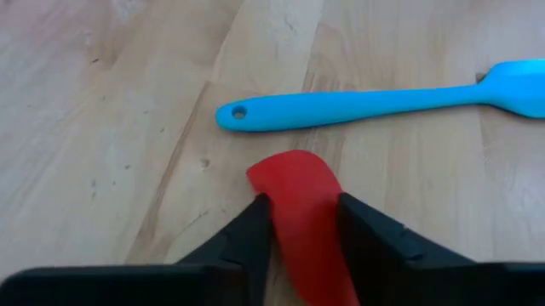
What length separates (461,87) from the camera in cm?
12.1

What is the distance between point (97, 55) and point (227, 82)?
5.3 centimetres

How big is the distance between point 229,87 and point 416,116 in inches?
3.19

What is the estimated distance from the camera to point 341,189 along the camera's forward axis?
0.102m

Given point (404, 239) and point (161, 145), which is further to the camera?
point (161, 145)

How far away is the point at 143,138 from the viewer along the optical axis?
0.099m

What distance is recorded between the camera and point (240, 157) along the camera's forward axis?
0.335ft

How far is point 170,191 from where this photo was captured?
0.310 feet

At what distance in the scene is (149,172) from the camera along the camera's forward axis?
9.6 cm

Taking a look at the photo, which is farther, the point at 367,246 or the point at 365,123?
the point at 365,123

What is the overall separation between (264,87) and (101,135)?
6.3cm

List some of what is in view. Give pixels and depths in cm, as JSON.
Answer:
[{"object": "blue spatula", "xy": [366, 102], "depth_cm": 11.0}, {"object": "red spatula", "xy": [300, 204], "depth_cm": 9.7}]

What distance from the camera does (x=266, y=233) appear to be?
0.084 meters

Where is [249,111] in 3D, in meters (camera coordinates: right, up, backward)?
(-0.009, 0.016, -0.101)

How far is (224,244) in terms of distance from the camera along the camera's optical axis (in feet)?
0.216

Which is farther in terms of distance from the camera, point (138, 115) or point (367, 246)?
point (138, 115)

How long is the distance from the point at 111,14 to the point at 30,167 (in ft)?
0.228

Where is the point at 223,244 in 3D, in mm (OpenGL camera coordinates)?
(-12, -21, -66)
